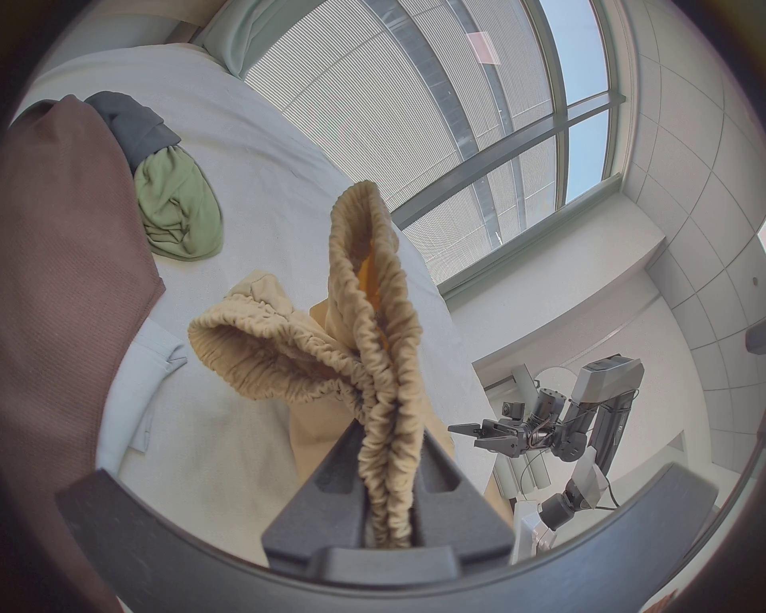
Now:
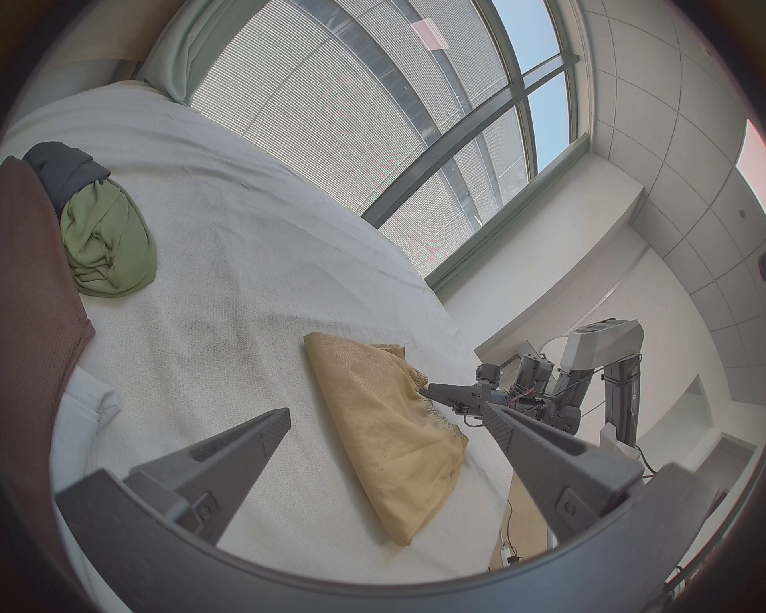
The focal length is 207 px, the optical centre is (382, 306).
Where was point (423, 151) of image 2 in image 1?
[458, 163]
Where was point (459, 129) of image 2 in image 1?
[497, 148]
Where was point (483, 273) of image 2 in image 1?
[494, 291]
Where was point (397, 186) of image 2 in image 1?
[427, 193]
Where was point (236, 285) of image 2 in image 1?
[289, 269]
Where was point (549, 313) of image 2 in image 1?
[551, 341]
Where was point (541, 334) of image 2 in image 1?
[540, 361]
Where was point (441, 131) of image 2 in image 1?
[478, 143]
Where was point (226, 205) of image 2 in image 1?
[279, 191]
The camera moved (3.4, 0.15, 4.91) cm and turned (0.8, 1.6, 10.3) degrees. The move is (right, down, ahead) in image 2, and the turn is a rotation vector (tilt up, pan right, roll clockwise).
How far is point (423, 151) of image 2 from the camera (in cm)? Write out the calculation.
Same point in image 1: (458, 163)
Lens distortion: too large to triangulate
Depth by eye ≈ 123.1 cm
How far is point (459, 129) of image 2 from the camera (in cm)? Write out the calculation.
Same point in image 1: (497, 148)
Lens distortion: too large to triangulate
Depth by eye ≈ 110.4 cm
